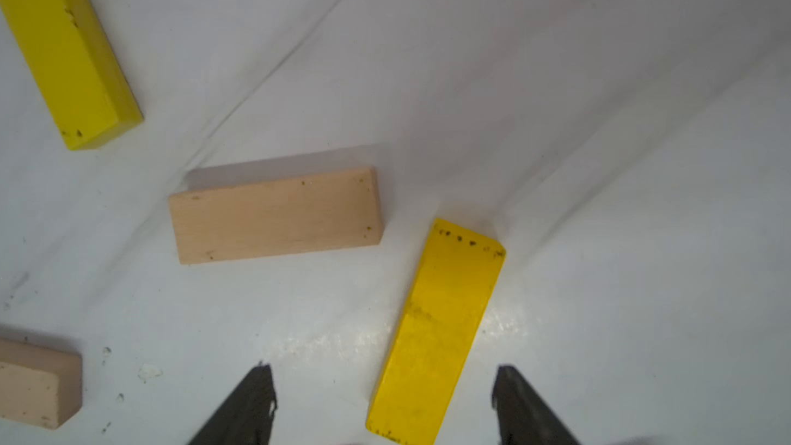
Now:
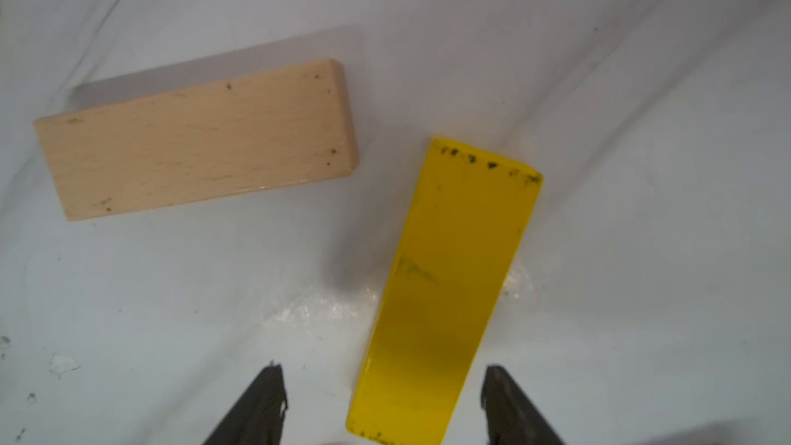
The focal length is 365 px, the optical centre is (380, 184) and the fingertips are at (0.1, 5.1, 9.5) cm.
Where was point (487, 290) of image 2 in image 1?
[469, 328]
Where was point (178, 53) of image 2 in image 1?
[264, 153]
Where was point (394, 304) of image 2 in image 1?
[403, 335]
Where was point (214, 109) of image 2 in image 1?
[291, 196]
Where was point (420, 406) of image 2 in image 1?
[420, 411]
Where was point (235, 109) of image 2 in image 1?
[305, 197]
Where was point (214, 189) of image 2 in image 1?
[286, 249]
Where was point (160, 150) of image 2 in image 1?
[252, 221]
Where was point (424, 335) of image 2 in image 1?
[424, 359]
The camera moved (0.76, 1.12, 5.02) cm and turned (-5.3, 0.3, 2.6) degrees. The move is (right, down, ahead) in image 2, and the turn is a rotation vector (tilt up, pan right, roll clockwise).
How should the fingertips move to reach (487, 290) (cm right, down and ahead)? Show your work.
In image 1: (469, 328)
Lens distortion: small
With the camera's turn undone = (469, 328) rotated by (5.3, -0.3, -2.6) degrees = (470, 286)
Disparity in x = 470 − 487 = -17 px
Pixels from centre = 470 − 380 = 90 px
Depth = (focal length × move right − pixels from centre × move ahead) ÷ disparity = (365 × 0.76 − 90 × 5.02) ÷ (-17) = (277.4 − 451.8) ÷ (-17) = -174.4 ÷ (-17) = 10.3 cm
Right of the camera ≈ 3.0 cm
Down from the camera ≈ 2.8 cm
Offset = (right, down, depth) − fingertips = (3.0, 2.8, 10.3) − (0.1, 5.1, 9.5) = (2.9, -2.3, 0.8) cm
Is that point where the fingertips would close? no
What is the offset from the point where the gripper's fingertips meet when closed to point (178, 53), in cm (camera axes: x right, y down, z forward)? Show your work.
In image 1: (264, 153)
Lens distortion: small
With the camera's turn undone = (264, 153) rotated by (5.3, -0.3, -2.6) degrees = (258, 124)
Disparity in x = 258 − 178 = 80 px
Pixels from centre = 258 − 380 = -122 px
Depth = (focal length × move right − pixels from centre × move ahead) ÷ disparity = (365 × 0.76 − (-122) × 5.02) ÷ 80 = (277.4 − (-612.44)) ÷ 80 = 889.84 ÷ 80 = 11.1 cm
Right of the camera ≈ -6.1 cm
Down from the camera ≈ -3.7 cm
Offset = (right, down, depth) − fingertips = (-6.1, -3.7, 11.1) − (0.1, 5.1, 9.5) = (-6.2, -8.8, 1.6) cm
Is that point where the fingertips would close? no
